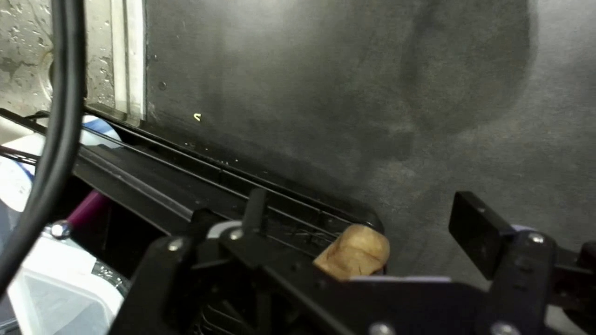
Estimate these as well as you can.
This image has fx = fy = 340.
Compute the depth of the black bucket at pixel x=139, y=182 in camera coordinates. Use centimetres. Number only. -> 25.6
Check the photo: how much farther is the surface at x=452, y=142 than the surface at x=542, y=315, in centimetres? Number only. -> 23.4
For this image, determine the depth of the surface at x=276, y=48. Use centimetres. Number only. -> 32.4
Report the point-to-point distance between the purple handle at pixel x=90, y=206 and the surface at x=276, y=48. Use centimetres. Number only. -> 20.7
Depth reading at the purple handle at pixel x=90, y=206, in centimetres? Number only. -> 23.2
